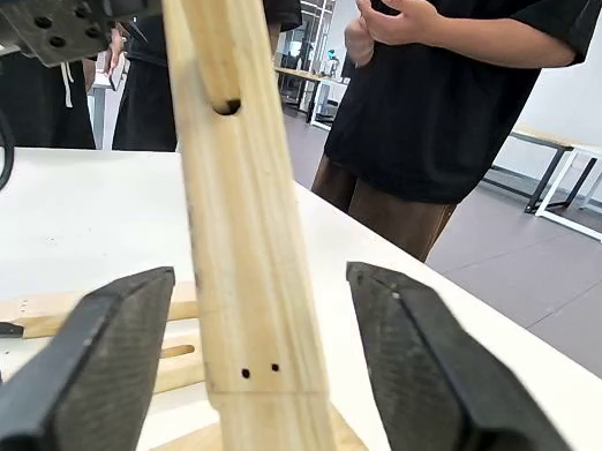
1. Work out how far the point at column 218, row 317 is from the camera's viewpoint.
About 86 mm.
2. Tell me: the point at column 303, row 376 or the point at column 377, row 254, which is nearer the camera?
the point at column 303, row 376
3. what depth is the point at column 446, row 100 at
Depth: 733 mm.
4. Can you tell how far the point at column 472, row 42 is from the camera?
It's about 639 mm away.
5. How far is it from the point at column 427, row 8 over to the point at column 303, row 376?
Somewhere around 726 mm.
6. How far away from the viewer does the point at column 69, row 45 sit?
Looks like 146 mm.
7. How much is the distance from the point at column 69, row 45 to the point at column 446, row 100?
About 726 mm apart.
